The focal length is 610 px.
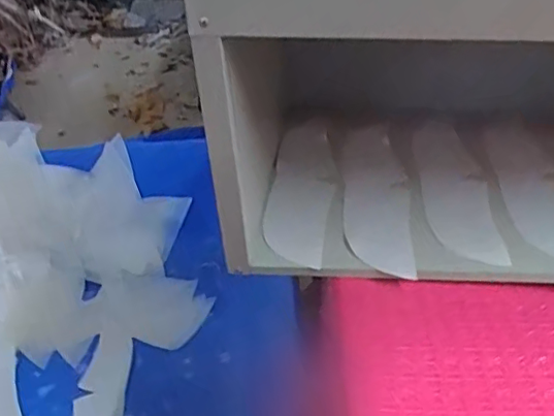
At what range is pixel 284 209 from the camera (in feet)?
1.98

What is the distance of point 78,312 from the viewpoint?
38.00 inches

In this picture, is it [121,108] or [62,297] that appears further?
[121,108]

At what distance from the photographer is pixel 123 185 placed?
100.2cm

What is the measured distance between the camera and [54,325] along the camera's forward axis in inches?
37.32

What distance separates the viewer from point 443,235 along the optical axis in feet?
1.77

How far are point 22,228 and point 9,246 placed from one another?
1.50 inches

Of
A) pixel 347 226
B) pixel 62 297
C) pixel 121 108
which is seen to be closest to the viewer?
pixel 347 226

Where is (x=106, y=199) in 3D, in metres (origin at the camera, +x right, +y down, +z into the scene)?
(-0.284, -0.014, 1.018)

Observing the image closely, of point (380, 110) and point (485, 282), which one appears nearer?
point (485, 282)

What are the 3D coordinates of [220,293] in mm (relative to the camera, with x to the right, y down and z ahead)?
(-89, 135, 959)

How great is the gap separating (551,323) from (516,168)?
19.4 cm

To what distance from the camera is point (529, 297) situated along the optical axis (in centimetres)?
48.9

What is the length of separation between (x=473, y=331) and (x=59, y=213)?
76.0cm

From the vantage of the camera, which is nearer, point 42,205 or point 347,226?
point 347,226

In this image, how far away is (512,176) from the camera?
0.60 metres

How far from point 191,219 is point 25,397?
0.37m

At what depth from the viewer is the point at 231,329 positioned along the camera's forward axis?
0.89m

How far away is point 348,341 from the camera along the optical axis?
481 millimetres

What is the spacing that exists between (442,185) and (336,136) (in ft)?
0.51

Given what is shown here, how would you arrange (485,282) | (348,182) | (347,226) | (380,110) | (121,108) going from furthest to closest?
(121,108) → (380,110) → (348,182) → (347,226) → (485,282)

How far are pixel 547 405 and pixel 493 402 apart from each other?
0.04 meters

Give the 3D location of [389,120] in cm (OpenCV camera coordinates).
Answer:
(12.8, -10.0, 69.3)
